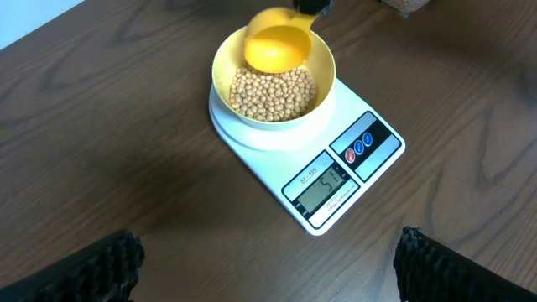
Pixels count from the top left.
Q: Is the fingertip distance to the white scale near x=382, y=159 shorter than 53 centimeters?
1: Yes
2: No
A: 1
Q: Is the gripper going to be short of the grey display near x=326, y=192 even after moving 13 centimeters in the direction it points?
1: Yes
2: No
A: 1
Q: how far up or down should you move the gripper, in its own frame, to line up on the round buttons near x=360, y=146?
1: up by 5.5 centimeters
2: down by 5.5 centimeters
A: 2
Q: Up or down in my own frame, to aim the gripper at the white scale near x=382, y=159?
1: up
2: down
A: 2
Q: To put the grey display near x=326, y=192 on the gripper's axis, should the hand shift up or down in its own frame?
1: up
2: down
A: 2
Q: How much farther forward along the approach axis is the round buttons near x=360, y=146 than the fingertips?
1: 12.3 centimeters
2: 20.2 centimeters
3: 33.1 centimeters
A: 2
